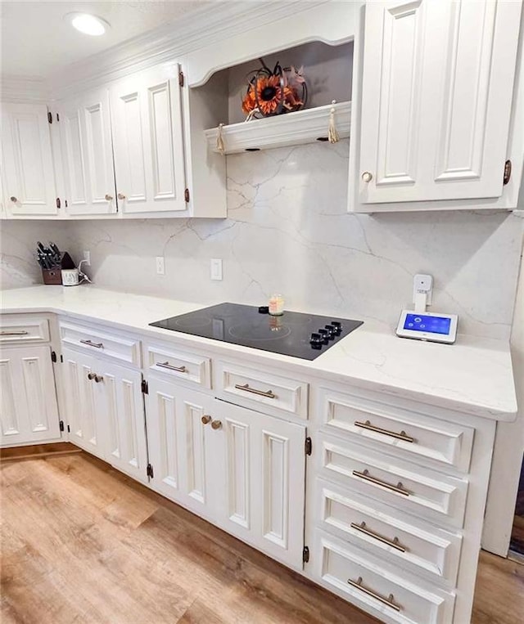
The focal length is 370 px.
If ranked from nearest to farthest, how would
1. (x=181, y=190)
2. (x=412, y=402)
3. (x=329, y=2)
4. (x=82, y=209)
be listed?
1. (x=412, y=402)
2. (x=329, y=2)
3. (x=181, y=190)
4. (x=82, y=209)

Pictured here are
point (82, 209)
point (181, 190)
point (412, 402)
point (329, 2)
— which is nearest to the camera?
point (412, 402)

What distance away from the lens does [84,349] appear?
201 centimetres

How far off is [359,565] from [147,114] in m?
2.13

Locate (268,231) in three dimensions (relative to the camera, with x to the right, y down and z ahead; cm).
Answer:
(3, -41, 191)

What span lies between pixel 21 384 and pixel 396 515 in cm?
211

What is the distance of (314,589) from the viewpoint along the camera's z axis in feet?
4.79

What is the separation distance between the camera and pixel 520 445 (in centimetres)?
148

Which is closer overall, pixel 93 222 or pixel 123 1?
pixel 123 1

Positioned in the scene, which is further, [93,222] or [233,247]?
[93,222]

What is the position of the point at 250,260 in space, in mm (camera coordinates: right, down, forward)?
(-64, -276, 1999)

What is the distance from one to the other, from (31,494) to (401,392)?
6.62 feet

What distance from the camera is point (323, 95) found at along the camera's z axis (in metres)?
1.62

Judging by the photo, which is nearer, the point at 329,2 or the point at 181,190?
the point at 329,2

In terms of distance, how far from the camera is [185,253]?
7.35 ft

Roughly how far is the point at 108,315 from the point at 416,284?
146 cm

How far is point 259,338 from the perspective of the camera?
1469mm

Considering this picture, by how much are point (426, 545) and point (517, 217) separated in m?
1.14

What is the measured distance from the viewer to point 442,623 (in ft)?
3.68

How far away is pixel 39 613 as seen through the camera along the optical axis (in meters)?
1.38

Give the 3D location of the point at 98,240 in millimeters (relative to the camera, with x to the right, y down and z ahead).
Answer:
(-1188, -518, 2717)

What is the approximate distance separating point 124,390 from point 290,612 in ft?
3.81

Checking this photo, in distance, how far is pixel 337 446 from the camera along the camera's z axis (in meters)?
1.22
